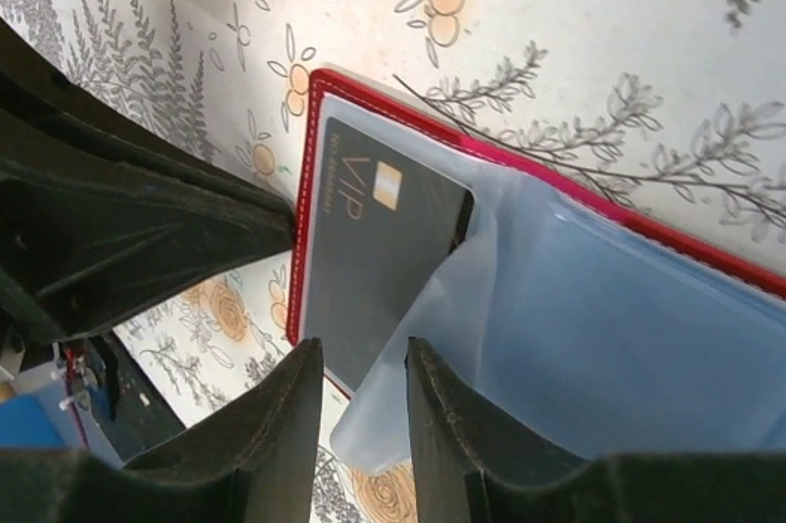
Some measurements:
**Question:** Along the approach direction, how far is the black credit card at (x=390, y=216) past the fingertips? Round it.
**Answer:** The black credit card at (x=390, y=216): 4cm.

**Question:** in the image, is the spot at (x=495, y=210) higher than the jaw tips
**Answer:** Yes.

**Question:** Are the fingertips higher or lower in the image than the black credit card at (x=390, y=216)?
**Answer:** The fingertips are lower in the image.

